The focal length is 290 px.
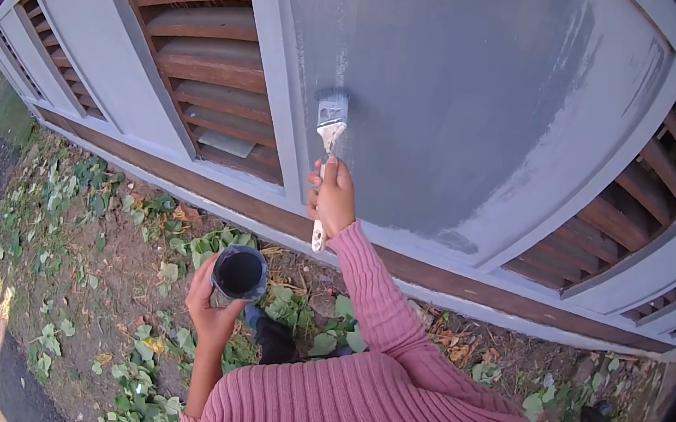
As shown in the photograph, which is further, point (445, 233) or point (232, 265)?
point (445, 233)

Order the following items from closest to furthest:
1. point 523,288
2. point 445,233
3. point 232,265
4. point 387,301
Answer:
point 387,301
point 232,265
point 445,233
point 523,288

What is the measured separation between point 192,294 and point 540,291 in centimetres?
108.7

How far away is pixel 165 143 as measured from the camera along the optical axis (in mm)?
838

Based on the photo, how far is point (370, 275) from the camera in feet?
1.157

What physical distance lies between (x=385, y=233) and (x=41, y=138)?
3.310 metres

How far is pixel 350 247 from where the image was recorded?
34.7cm

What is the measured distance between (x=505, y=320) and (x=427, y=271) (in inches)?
25.54

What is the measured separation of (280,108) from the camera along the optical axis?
51.0 centimetres

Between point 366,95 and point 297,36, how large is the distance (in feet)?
0.474

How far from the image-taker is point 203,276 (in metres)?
0.318

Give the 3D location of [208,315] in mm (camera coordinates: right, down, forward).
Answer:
(-156, 135, 312)

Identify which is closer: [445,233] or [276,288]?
[445,233]

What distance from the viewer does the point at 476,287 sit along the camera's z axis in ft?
3.162

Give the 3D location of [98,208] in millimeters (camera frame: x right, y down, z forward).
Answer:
(-1512, 7, 1337)

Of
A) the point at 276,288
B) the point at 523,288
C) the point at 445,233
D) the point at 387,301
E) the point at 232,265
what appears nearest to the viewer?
the point at 387,301

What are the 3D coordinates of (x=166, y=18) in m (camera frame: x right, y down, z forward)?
(-0.369, -0.439, 0.441)

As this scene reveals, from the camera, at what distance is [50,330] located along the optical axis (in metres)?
0.950

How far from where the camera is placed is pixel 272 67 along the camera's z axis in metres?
0.424

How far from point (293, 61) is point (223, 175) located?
588 mm

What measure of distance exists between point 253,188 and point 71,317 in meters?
1.478

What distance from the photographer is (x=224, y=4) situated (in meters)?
0.489
